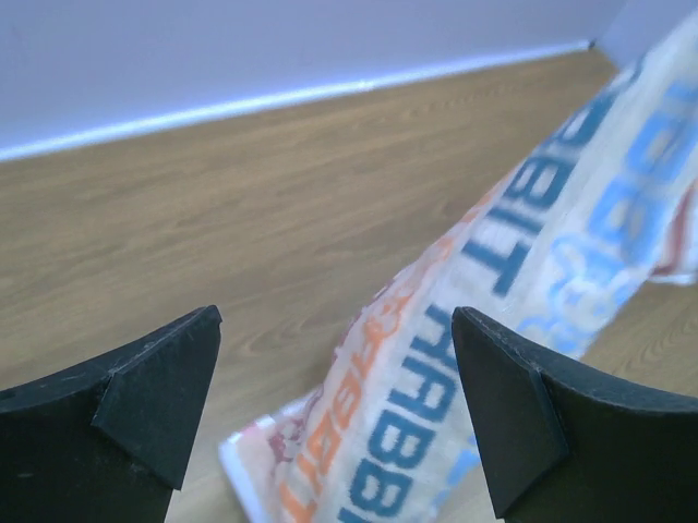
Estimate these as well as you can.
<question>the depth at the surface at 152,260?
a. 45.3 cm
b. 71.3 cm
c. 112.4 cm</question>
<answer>a</answer>
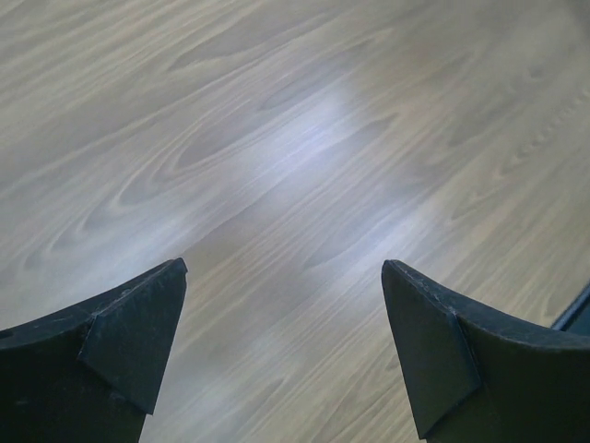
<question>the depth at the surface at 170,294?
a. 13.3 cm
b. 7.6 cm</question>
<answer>a</answer>
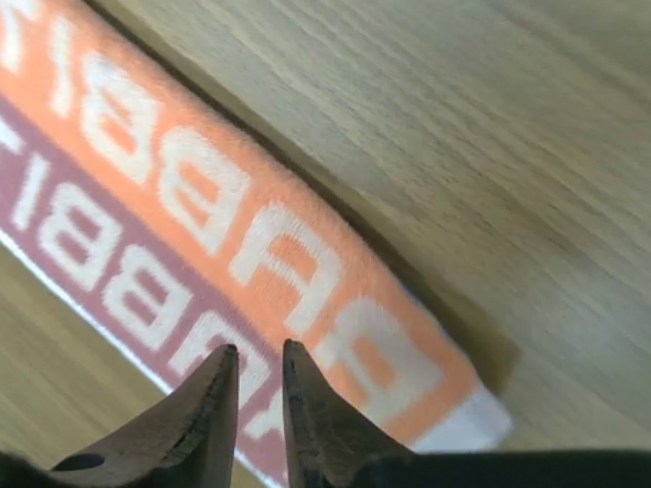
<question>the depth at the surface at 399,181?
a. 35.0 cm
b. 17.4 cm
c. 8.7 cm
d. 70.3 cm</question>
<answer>b</answer>
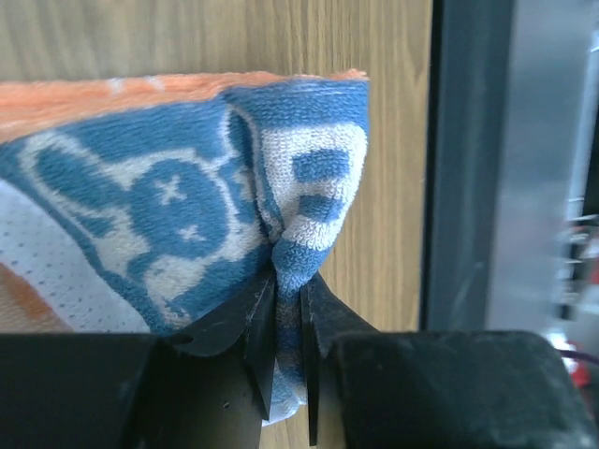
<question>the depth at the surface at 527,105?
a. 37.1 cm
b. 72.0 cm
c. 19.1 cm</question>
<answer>a</answer>
